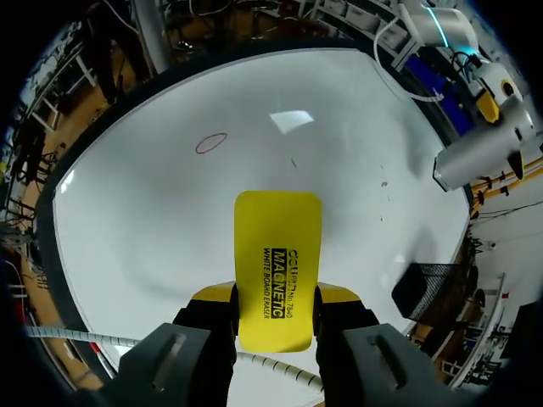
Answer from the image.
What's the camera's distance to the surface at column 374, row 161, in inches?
9.5
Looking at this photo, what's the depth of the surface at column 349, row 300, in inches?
3.0
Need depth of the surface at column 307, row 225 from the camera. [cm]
9.0
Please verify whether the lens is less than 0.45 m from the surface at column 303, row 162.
Yes
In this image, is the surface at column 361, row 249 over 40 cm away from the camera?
No
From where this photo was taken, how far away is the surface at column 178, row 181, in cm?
19.4
